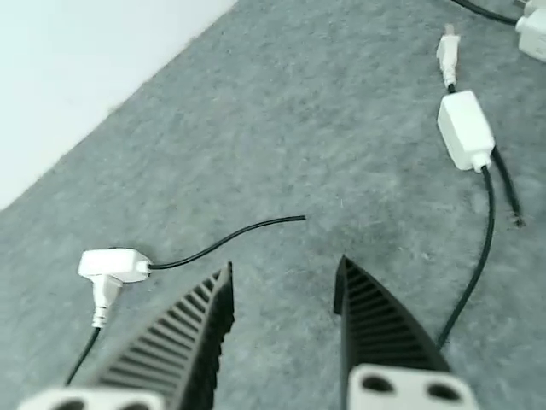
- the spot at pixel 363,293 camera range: 4.1 inches.
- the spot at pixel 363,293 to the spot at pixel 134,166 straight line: 13.2 inches.
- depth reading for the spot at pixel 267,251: 11.4 inches.
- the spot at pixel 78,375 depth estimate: 11.7 inches.
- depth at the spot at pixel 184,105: 16.1 inches.
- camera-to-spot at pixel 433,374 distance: 2.9 inches.
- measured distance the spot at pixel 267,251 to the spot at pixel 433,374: 8.6 inches.
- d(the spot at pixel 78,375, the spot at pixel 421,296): 10.2 inches.
